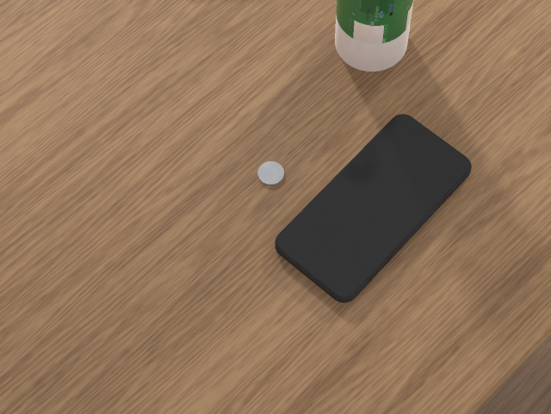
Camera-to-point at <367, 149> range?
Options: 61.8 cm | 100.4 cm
100.4 cm
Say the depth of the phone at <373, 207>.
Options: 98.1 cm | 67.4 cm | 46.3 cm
98.1 cm
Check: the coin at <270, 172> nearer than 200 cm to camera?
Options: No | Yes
Yes
